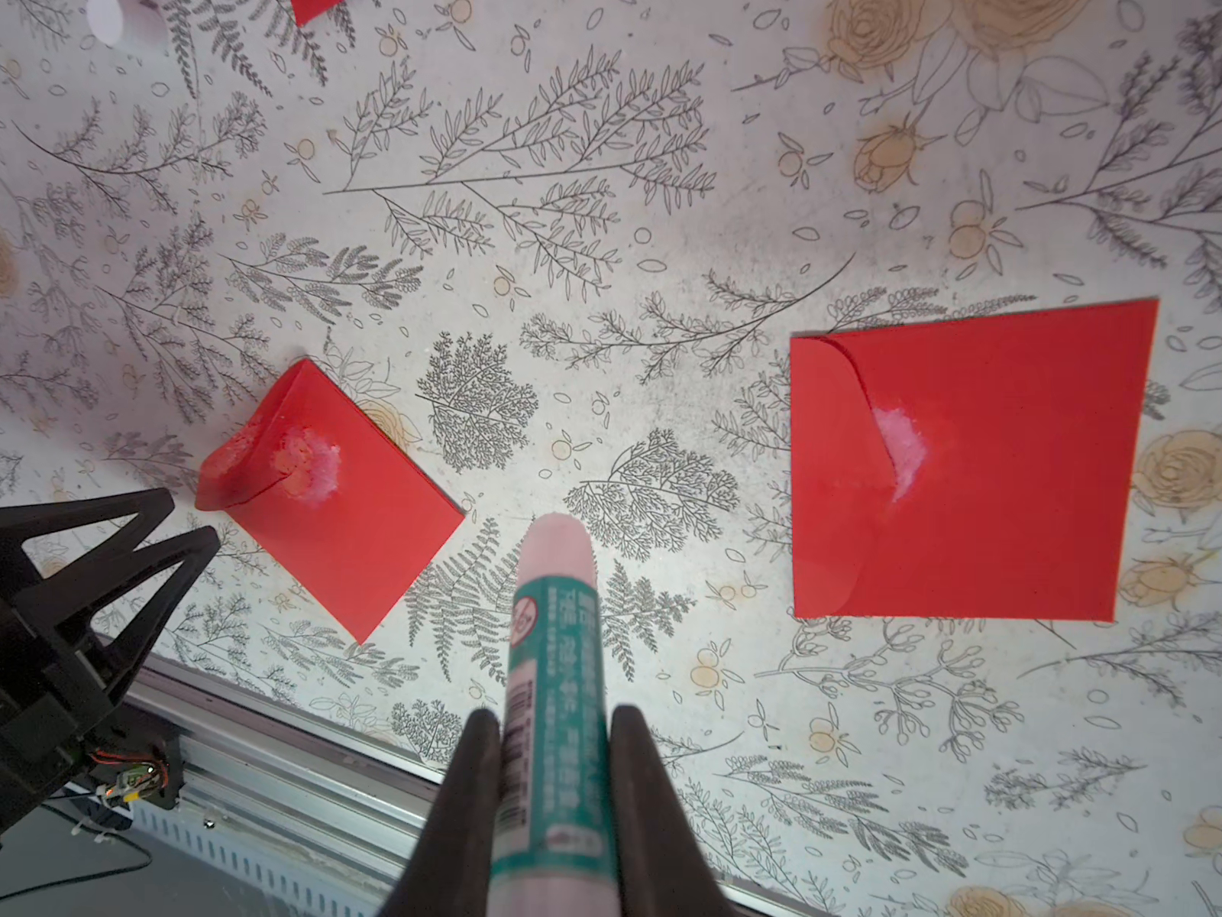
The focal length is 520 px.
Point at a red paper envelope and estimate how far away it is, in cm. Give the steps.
Pixel: (960, 428)
Edges: (973, 319), (973, 617)
Size in the image = 617 - 319 = 298 px
Physical size ~ 10.4 cm
Distance = focal length * physical size / size in the image = 520 * 10.4 / 298 = 18.1 cm
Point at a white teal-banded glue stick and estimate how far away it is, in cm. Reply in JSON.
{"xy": [553, 873], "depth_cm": 6.3}
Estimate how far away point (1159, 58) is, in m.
0.148
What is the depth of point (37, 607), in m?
0.185
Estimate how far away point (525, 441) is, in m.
0.221
